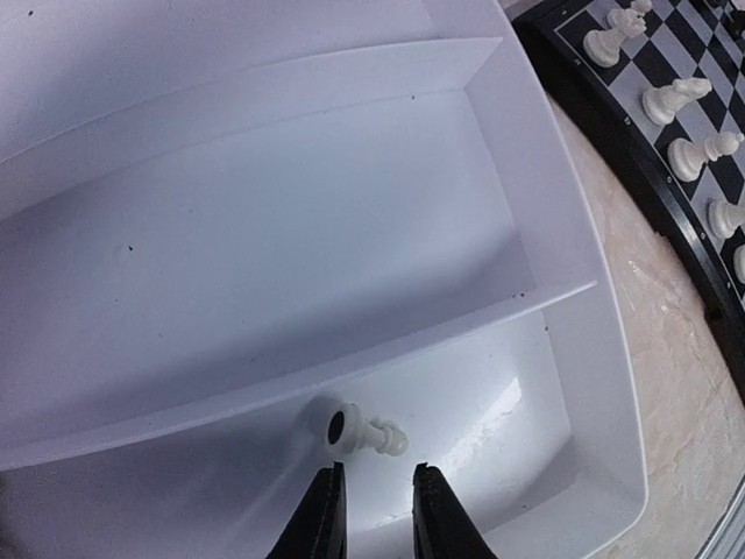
For a straight-on approach to the white tray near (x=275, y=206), shift the end effector 1.2 inches left and 2.1 inches up.
The distance between the lens and the white tray is 4.8 inches.
Looking through the camera, the white pawn near (x=664, y=101) is about 5.2 inches away.
